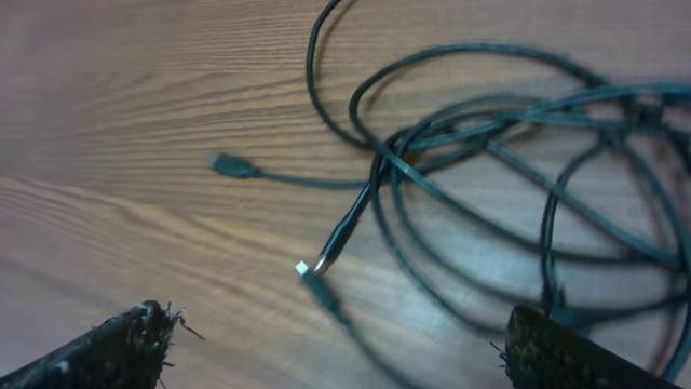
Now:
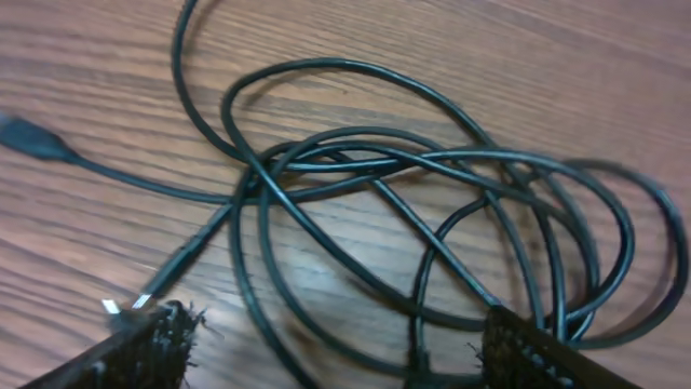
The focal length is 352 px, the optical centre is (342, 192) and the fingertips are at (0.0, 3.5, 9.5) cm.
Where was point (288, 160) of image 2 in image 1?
[407, 143]
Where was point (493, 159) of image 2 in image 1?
[611, 99]
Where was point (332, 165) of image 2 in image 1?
[445, 140]
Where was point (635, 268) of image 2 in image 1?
out of view
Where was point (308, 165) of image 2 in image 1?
[425, 144]
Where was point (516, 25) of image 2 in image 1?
out of view
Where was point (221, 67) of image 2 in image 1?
[343, 82]
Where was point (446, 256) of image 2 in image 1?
[569, 201]
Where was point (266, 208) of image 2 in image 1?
[397, 185]
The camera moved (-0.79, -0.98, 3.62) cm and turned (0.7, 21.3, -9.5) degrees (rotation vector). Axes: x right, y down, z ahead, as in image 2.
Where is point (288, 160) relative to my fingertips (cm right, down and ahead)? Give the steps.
Same point in image 1: (407, 143)
Lens distortion: small
Without the rotation = (407, 143) rotated by (-0.7, -21.3, 9.5) degrees = (282, 148)
Disparity in y = 148 − 160 = -12 px
Pixels from centre = 148 − 192 = -44 px
Depth = (focal length × move down − pixels from centre × move ahead) ÷ disparity = (352 × (-0.98) − (-44) × 3.62) ÷ (-12) = (-344.96 − (-159.28)) ÷ (-12) = -185.68 ÷ (-12) = 15.5 cm
Right of the camera = (x − centre x) × depth ÷ focal length = (288 − 342) × 15.5 ÷ 352 = -2.4 cm
Down from the camera = (y − centre y) × depth ÷ focal length = (160 − 192) × 15.5 ÷ 352 = -1.4 cm
Offset = (right, down, depth) − fingertips = (-2.4, -1.4, 15.5) − (0.0, 3.5, 9.5) = (-2.4, -4.9, 6.0) cm
If I closed now, would that point be between the fingertips? no
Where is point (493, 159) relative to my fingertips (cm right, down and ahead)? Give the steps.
Same point in image 1: (611, 99)
Lens distortion: small
Without the rotation = (611, 99) rotated by (-0.7, -21.3, 9.5) degrees = (452, 147)
Disparity in x = 452 − 493 = -41 px
Pixels from centre = 452 − 342 = 110 px
Depth = (focal length × move right − pixels from centre × move ahead) ÷ disparity = (352 × (-0.79) − 110 × 3.62) ÷ (-41) = (-278.08 − 398.2) ÷ (-41) = -676.28 ÷ (-41) = 16.5 cm
Right of the camera = (x − centre x) × depth ÷ focal length = (493 − 342) × 16.5 ÷ 352 = 7.1 cm
Down from the camera = (y − centre y) × depth ÷ focal length = (159 − 192) × 16.5 ÷ 352 = -1.5 cm
Offset = (right, down, depth) − fingertips = (7.1, -1.5, 16.5) − (0.0, 3.5, 9.5) = (7.1, -5.0, 7.0) cm
If I closed now, would that point be between the fingertips? no
